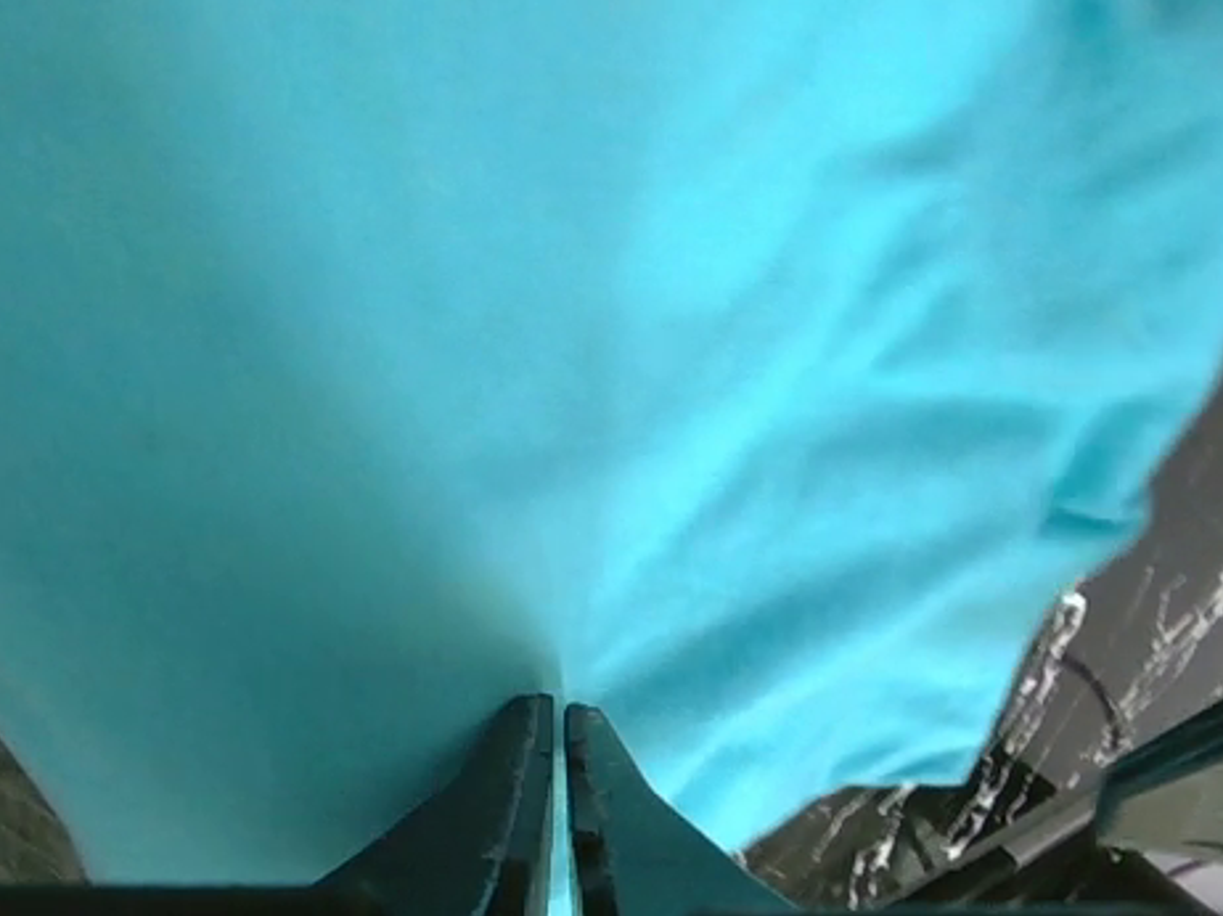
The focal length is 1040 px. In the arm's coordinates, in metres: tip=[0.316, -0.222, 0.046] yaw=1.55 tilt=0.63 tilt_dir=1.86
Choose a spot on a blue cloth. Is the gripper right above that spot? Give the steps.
Blue cloth: at (350, 345)
Spot straight below the gripper: (504, 669)
Error right in the picture ≈ -0.015 m
Error up in the picture ≈ 0.054 m
Picture right, in the arm's axes = (cos(yaw), sin(yaw)) = (cos(1.55), sin(1.55)) = (0.021, 1.000)
Picture up, in the arm's axes = (-sin(yaw), cos(yaw)) = (-1.000, 0.021)
Move = error right × picture right + error up × picture up = -0.015 × (0.021, 1.000) + 0.054 × (-1.000, 0.021) = (-0.054, -0.014) m
New position = tip + move = (0.316, -0.222) + (-0.054, -0.014) = (0.262, -0.236) m
Length of the move = √((-0.054)² + (-0.014)²) = 0.056 m
Lined up (within 0.02 m)? 0.056 ≥ 0.02, so no
